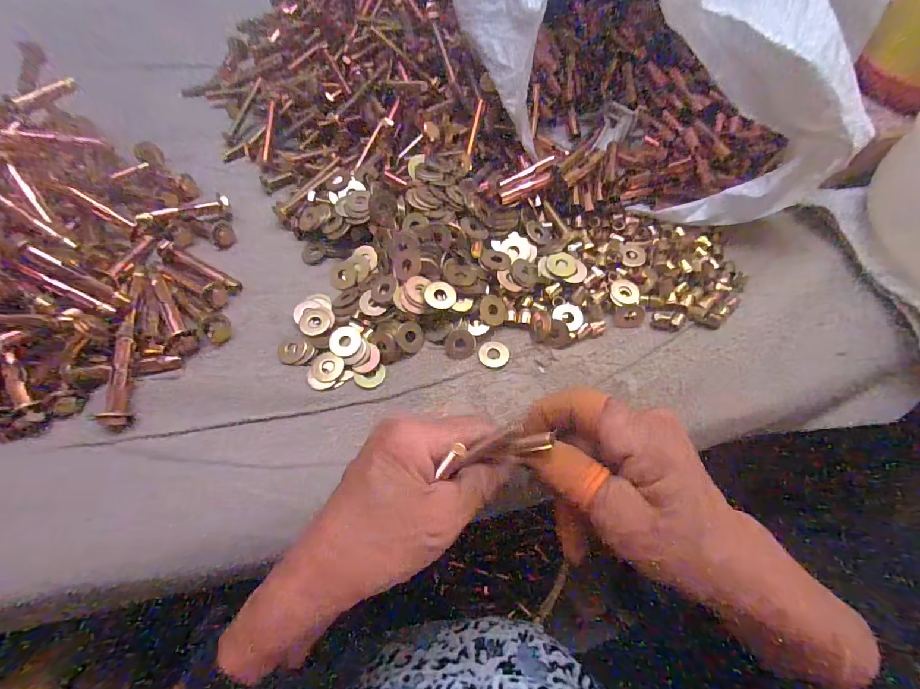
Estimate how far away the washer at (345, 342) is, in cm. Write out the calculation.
Edge pixels: (328, 341), (362, 341)
Real size ≈ 2.3 cm
Size in pixels = 362 - 328 = 34 px
Focal length ≈ 420 px
Distance from the camera = focal length × real size / size in pixels = 420 × 2.3 / 34 = 28.4 cm
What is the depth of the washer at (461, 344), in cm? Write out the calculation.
Edge pixels: (444, 343), (476, 343)
Real size ≈ 2.2 cm
Size in pixels = 476 - 444 = 32 px
Distance from the camera = focal length × real size / size in pixels = 420 × 2.2 / 32 = 28.9 cm
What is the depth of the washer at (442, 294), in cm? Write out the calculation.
Edge pixels: (423, 295), (457, 295)
Real size ≈ 2.2 cm
Size in pixels = 457 - 423 = 34 px
Distance from the camera = focal length × real size / size in pixels = 420 × 2.2 / 34 = 27.2 cm
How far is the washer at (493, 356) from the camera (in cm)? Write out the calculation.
Edge pixels: (477, 355), (509, 355)
Real size ≈ 2.2 cm
Size in pixels = 509 - 477 = 32 px
Distance from the camera = focal length × real size / size in pixels = 420 × 2.2 / 32 = 28.9 cm
